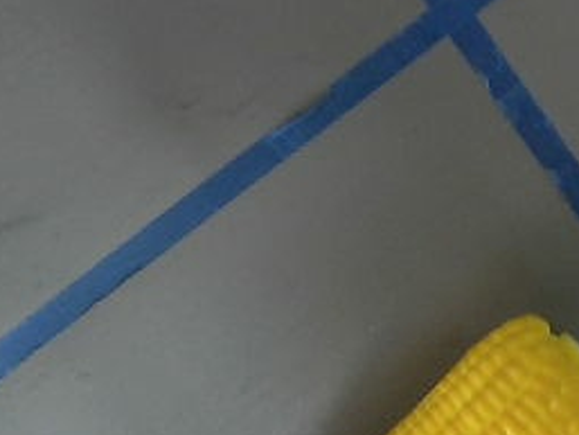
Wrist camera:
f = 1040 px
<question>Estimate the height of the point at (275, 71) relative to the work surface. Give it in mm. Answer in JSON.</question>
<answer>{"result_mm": 0}</answer>
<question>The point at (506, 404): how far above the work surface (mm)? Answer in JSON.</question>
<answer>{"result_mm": 43}</answer>
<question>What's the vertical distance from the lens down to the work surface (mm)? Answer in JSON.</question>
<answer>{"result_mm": 311}</answer>
